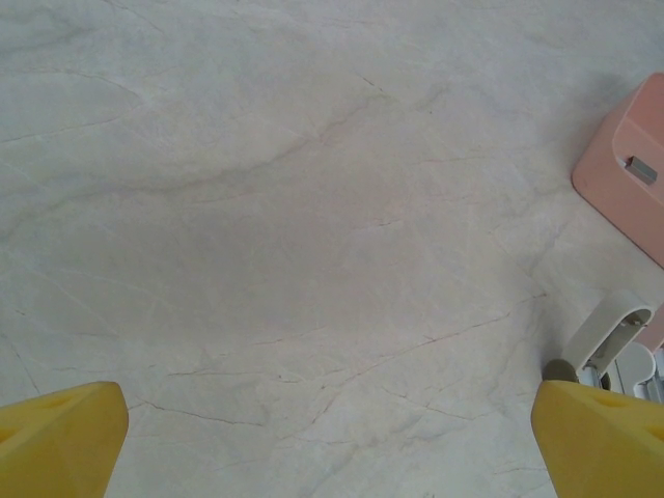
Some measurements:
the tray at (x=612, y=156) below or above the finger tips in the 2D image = Above
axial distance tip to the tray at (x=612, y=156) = 22 centimetres
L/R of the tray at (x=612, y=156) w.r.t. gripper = Right
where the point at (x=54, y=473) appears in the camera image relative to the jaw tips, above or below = Below
